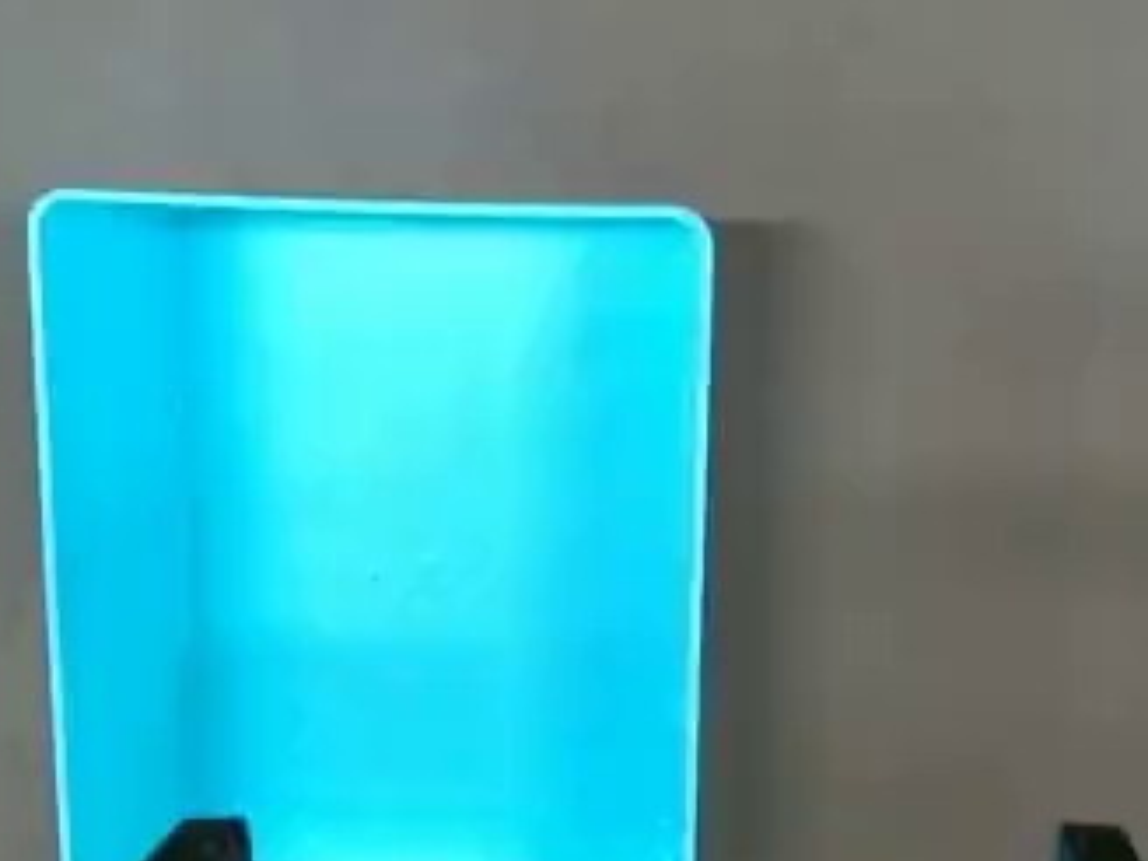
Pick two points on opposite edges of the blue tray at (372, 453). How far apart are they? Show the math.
Actual span ≈ 25.7 cm
Opposite edges: (50, 607), (697, 624)
Span in pixels = sqrt((697 - 50)^2 + (624 - 607)^2) = 647 px
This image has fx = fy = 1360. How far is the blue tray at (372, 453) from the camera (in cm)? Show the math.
Depth = focal length * actual span / span in pixels = 1360 * 25.7 / 647 = 54.0 cm
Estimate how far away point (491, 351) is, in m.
0.58
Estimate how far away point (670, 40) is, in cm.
55.7
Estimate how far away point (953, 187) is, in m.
0.57
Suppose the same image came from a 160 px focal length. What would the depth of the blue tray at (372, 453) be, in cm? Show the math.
Depth = focal length * actual span / span in pixels = 160 * 25.7 / 647 = 6.4 cm
